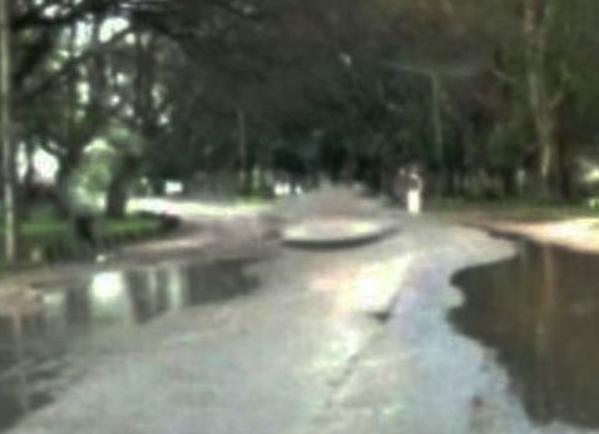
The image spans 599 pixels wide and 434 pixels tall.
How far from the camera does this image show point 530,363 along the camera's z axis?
1935cm

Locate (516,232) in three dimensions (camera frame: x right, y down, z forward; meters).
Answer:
(6.88, 0.49, 60.05)

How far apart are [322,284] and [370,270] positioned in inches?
185

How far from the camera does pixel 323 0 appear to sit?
51815 millimetres

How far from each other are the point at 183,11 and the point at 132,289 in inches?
750

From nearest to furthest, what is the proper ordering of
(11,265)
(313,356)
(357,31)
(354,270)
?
1. (313,356)
2. (354,270)
3. (11,265)
4. (357,31)

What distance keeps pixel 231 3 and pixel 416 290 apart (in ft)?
74.7

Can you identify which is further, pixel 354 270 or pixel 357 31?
pixel 357 31

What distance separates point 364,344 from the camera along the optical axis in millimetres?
21732

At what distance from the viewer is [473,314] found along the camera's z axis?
1024 inches

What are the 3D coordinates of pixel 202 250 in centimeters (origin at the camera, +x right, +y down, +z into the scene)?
(-286, 98, 5629)

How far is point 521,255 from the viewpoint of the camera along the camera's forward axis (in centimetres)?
4422

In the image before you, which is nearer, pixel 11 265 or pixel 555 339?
pixel 555 339

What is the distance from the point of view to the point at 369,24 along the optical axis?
2528 inches

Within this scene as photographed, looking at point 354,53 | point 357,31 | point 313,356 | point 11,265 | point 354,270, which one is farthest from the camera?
point 354,53

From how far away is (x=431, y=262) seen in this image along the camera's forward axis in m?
40.8

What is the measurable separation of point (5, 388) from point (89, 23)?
42160mm

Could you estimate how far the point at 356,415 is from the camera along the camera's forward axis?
50.3 ft

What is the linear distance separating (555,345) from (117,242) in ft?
147

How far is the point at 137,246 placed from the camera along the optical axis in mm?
62615

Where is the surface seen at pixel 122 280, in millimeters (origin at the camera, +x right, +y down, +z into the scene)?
(-3738, 1337, 40363)

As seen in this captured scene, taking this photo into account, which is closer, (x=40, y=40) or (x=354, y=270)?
(x=354, y=270)

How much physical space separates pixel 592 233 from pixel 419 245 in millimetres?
8473
